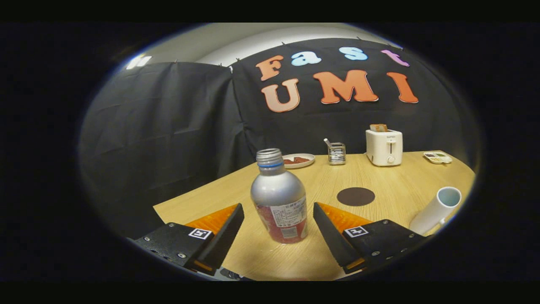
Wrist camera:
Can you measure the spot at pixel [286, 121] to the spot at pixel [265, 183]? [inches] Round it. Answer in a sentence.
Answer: The distance of the spot at pixel [286, 121] from the spot at pixel [265, 183] is about 32 in.
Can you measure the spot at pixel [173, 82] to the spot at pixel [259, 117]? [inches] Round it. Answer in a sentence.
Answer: The distance of the spot at pixel [173, 82] from the spot at pixel [259, 117] is about 31 in.
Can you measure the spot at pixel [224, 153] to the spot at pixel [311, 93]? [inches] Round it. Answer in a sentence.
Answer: The distance of the spot at pixel [224, 153] from the spot at pixel [311, 93] is about 32 in.
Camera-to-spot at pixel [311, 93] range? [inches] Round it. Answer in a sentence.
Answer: The range from the camera to the spot at pixel [311, 93] is 30 in.
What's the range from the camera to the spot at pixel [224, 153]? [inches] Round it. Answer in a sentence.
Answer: The scene depth at the spot at pixel [224, 153] is 41 in.
